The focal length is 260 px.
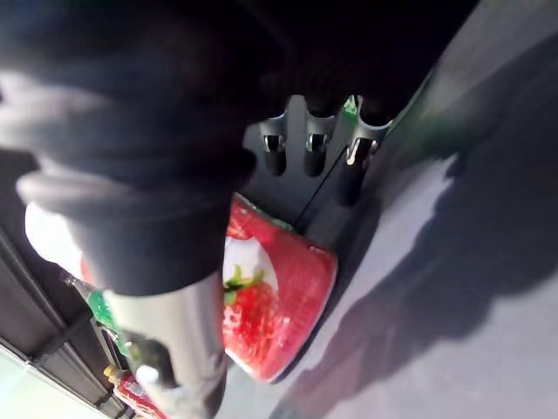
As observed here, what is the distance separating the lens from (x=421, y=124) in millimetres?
148

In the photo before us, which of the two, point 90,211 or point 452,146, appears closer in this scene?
point 90,211

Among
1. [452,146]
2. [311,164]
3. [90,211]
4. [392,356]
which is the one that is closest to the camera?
[90,211]

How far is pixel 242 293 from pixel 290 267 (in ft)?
0.09

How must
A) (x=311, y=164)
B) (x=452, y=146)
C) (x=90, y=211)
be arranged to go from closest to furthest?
1. (x=90, y=211)
2. (x=452, y=146)
3. (x=311, y=164)

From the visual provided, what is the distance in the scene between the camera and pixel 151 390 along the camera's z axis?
0.255ft

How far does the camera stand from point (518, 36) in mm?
96

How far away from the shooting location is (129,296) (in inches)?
2.51

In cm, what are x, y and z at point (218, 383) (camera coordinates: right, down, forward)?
(-1.7, 5.2, 8.4)

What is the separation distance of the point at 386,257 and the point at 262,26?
0.09 meters

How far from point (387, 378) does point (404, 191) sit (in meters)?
0.08

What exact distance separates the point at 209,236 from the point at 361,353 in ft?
0.22

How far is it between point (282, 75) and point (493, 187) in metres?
0.06

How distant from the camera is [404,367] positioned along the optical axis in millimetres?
70

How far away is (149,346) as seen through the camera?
7.0 cm

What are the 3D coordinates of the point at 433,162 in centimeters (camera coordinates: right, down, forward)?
(6.8, -2.4, 11.1)

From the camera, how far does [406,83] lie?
0.247ft

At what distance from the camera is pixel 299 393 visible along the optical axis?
12.1cm

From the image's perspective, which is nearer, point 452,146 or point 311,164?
point 452,146

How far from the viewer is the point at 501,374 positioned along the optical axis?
0.154ft

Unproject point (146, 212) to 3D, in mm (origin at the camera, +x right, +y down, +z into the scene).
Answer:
(-25, -1, 53)
